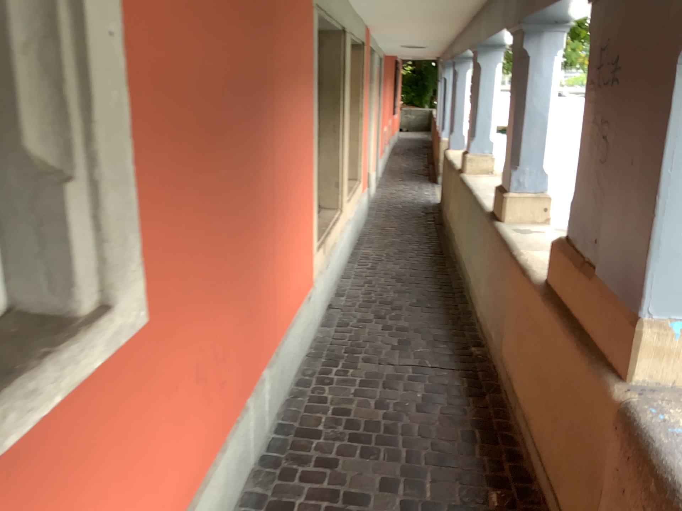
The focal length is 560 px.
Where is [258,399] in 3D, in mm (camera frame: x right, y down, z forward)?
(-310, 578, 2271)

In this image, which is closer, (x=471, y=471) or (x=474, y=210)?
(x=471, y=471)

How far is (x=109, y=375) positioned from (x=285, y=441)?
1391mm

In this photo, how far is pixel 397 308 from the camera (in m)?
4.00

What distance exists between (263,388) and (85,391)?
52.3 inches

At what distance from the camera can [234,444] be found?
77.7 inches

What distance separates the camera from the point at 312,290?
11.4 feet

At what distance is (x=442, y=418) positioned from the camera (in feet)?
8.54

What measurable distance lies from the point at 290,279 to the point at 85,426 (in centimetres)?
180

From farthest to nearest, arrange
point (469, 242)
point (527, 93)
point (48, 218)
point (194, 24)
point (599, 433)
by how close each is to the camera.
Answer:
point (469, 242)
point (527, 93)
point (599, 433)
point (194, 24)
point (48, 218)

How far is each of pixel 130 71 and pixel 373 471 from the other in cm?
172

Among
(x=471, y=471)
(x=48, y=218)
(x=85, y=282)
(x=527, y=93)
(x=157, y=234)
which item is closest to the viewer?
(x=48, y=218)

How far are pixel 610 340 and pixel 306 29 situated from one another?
2004mm

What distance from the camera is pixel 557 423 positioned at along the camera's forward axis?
77.2 inches

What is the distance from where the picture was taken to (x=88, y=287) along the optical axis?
1104mm

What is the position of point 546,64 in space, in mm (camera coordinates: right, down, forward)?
(1152, -1050, 3084)

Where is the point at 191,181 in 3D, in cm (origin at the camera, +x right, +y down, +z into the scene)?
(-38, -20, 151)

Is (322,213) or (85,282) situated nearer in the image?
(85,282)

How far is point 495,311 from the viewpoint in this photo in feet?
10.3

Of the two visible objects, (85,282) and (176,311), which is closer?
(85,282)

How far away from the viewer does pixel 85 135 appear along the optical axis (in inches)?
41.2

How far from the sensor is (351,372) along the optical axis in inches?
120

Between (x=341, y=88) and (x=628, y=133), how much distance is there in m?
3.45
